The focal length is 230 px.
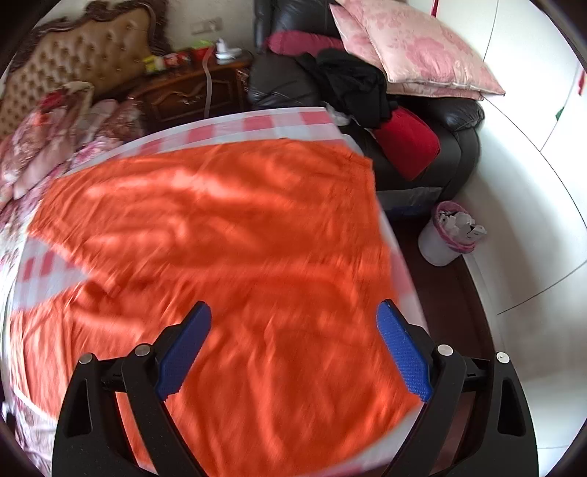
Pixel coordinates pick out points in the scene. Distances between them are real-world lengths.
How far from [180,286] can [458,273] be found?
1118mm

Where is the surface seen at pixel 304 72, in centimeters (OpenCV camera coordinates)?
(2.7, -51.7, 54.0)

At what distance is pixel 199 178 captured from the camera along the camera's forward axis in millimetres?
267

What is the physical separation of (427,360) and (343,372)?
127 millimetres

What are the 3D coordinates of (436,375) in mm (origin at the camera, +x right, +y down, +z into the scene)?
(49, 45, 57)

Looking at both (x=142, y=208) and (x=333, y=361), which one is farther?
(x=142, y=208)

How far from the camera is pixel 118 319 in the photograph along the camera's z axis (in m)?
0.18

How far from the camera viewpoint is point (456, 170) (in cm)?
66.9

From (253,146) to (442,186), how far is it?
0.79 m

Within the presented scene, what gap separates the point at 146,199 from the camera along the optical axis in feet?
0.87

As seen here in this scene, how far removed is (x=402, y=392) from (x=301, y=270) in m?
0.15

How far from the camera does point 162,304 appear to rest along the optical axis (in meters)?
0.19

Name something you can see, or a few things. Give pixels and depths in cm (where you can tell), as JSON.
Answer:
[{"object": "black leather armchair", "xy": [440, 121], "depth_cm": 62.3}, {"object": "pink cushion", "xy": [418, 51]}, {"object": "red cushion", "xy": [407, 143], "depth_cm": 51.3}, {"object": "white waste bin", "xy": [445, 234], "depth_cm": 72.8}]

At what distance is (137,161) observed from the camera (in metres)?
0.31

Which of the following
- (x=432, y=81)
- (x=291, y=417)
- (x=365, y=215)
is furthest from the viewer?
(x=432, y=81)

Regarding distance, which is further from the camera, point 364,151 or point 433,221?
point 433,221

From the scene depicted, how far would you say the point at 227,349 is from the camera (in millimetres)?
178

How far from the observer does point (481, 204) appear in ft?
2.34
